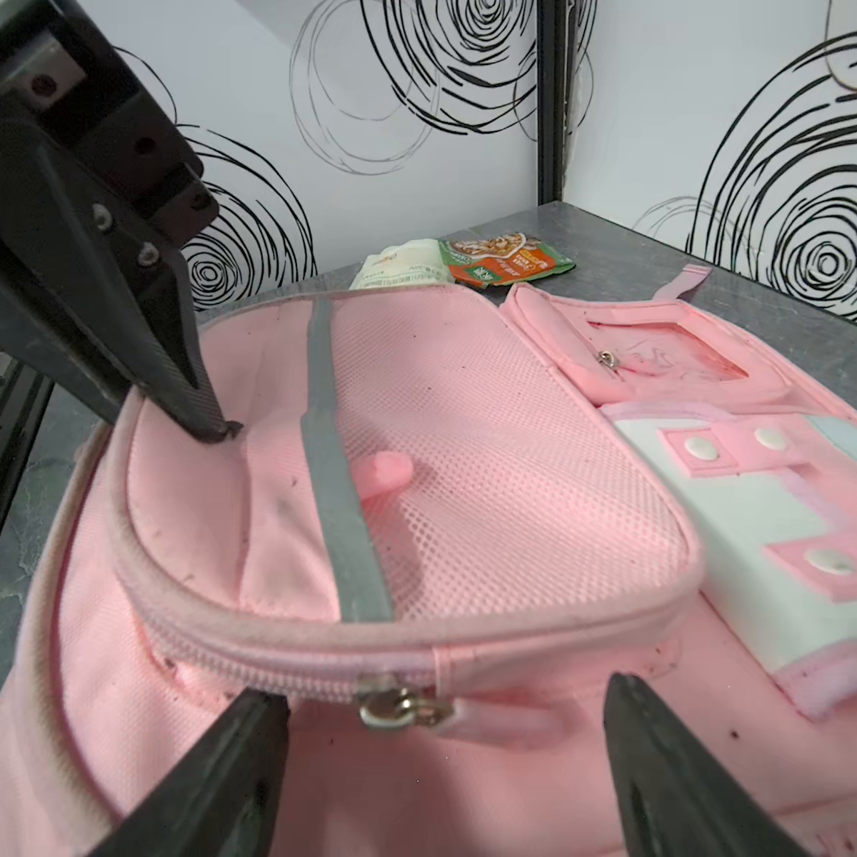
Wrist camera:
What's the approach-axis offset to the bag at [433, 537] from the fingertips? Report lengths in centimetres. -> About 3.2 cm along the axis.
